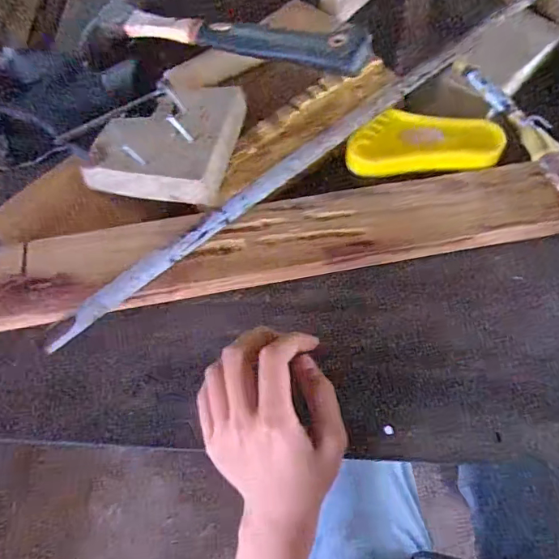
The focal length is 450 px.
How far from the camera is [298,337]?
28.5cm

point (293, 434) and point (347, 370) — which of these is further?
point (347, 370)

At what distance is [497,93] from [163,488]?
0.42m

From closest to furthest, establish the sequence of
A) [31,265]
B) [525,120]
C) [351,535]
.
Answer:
[31,265] < [525,120] < [351,535]

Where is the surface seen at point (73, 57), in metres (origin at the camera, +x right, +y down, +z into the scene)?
(-0.196, -0.211, 0.428)

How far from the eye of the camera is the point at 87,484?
0.978ft

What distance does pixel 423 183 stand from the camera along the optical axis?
1.171ft

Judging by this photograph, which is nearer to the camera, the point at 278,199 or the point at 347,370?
the point at 278,199

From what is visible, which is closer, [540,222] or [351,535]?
[540,222]

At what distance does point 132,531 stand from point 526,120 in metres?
0.44

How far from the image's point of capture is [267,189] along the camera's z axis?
34.7 centimetres

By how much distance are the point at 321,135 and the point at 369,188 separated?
5.9 cm

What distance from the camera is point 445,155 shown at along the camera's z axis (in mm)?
366

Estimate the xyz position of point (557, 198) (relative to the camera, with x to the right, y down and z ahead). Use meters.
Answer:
(0.216, -0.063, 0.349)

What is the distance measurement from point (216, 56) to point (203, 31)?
39 mm

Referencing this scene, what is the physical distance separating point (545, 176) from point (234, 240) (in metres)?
0.25

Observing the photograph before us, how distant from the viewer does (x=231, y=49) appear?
397mm

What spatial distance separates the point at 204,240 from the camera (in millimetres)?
332

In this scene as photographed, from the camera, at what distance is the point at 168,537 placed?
32.9 centimetres

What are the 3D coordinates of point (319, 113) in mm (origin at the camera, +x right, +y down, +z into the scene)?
(34, -141, 380)

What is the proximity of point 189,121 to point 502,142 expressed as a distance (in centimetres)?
25.3

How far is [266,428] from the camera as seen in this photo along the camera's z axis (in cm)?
25.4

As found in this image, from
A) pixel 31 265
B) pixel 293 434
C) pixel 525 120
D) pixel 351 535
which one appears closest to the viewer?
pixel 293 434
